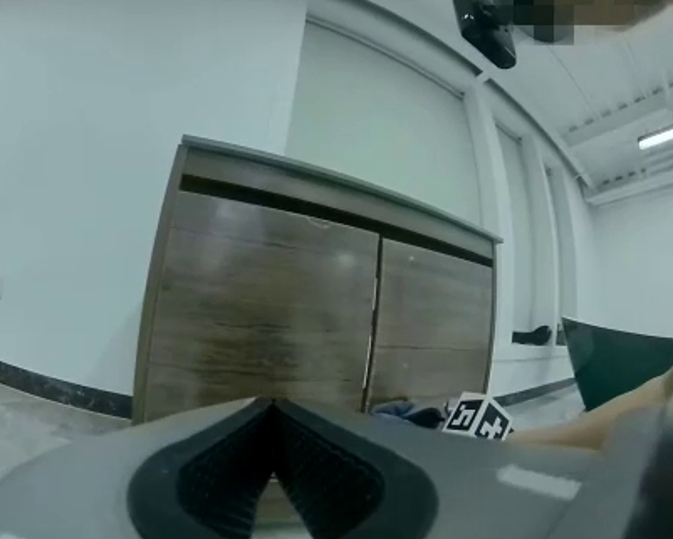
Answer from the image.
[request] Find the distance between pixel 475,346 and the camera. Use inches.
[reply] 23.4 inches
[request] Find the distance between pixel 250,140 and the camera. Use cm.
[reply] 93.4 centimetres
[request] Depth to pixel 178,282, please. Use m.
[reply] 0.308 metres
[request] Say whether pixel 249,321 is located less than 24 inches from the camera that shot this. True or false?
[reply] true
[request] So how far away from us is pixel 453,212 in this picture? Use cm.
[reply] 172.3 centimetres
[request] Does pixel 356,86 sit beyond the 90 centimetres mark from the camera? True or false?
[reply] true
